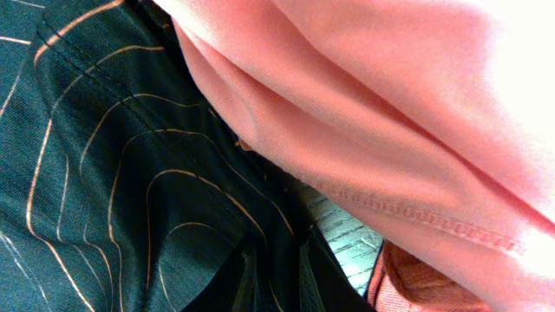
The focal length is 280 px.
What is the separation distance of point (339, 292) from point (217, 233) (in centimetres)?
5.2

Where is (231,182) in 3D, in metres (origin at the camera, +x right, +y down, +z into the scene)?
(-0.015, 0.009, 0.096)

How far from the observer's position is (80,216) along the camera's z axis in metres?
0.105

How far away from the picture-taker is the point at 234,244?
0.320 ft

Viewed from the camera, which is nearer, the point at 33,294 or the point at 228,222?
the point at 228,222

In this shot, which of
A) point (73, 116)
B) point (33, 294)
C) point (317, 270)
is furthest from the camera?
point (33, 294)

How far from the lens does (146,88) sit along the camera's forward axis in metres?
0.088

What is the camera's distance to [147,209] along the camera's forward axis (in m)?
0.104

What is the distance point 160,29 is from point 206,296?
7.6 cm

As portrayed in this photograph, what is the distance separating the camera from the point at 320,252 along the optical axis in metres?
0.079

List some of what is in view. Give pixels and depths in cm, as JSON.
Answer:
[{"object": "black fabric", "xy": [114, 173], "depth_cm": 9.9}]

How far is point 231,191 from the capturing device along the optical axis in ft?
0.318

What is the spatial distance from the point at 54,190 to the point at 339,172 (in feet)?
0.344

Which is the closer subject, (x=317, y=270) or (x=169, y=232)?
(x=317, y=270)

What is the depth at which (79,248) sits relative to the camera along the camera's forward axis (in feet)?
0.362

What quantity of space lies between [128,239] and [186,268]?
0.025 metres

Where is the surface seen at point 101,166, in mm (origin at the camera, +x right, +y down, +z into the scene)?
(-61, 4, 98)

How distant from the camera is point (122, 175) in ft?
0.328
